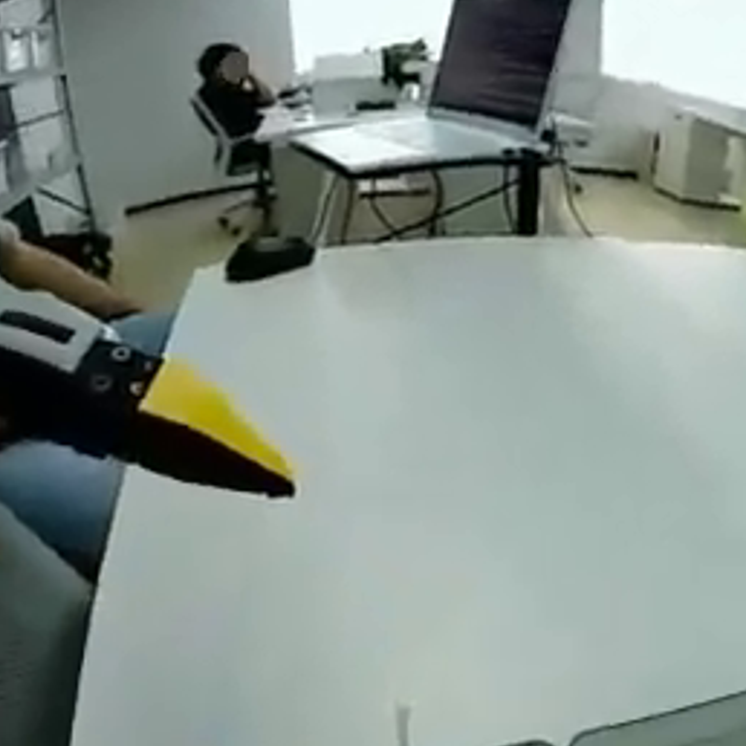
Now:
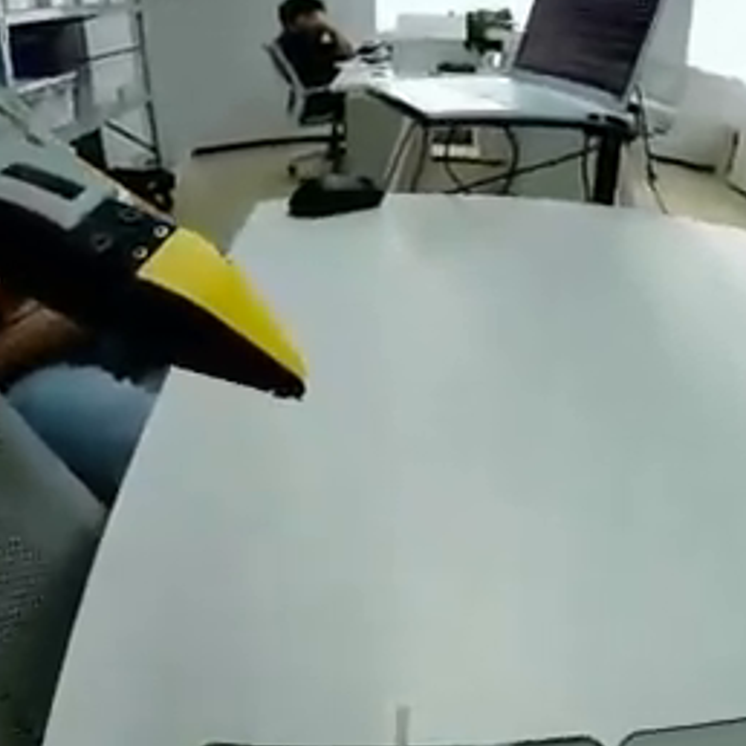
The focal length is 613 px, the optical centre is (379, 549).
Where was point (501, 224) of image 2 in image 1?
[432, 269]
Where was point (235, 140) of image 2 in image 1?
[165, 195]
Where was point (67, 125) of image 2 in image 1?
[1, 196]
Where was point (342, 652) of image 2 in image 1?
[323, 694]
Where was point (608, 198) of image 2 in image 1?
[532, 226]
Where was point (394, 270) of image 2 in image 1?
[333, 329]
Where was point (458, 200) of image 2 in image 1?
[388, 249]
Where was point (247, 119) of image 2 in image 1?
[175, 175]
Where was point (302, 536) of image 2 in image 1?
[275, 595]
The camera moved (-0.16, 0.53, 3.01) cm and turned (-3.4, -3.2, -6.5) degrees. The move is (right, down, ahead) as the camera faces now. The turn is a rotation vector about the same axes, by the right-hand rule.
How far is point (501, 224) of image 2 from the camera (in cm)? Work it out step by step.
Match in image 1: (432, 269)
Lens distortion: too large to triangulate
Estimated depth: about 54.3 cm
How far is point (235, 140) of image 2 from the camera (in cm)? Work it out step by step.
Match in image 1: (165, 195)
Lens distortion: too large to triangulate
Estimated depth: about 374.5 cm
